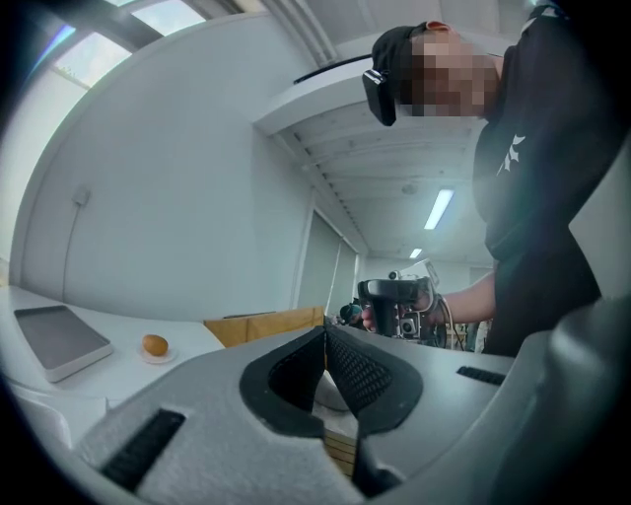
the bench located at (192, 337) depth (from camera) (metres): 0.51
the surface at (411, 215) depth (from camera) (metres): 2.62
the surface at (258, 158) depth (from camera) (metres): 1.23
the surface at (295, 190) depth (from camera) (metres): 1.79
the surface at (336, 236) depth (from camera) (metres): 3.49
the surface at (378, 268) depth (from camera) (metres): 4.97
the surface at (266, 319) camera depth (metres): 1.35
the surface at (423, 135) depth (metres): 1.11
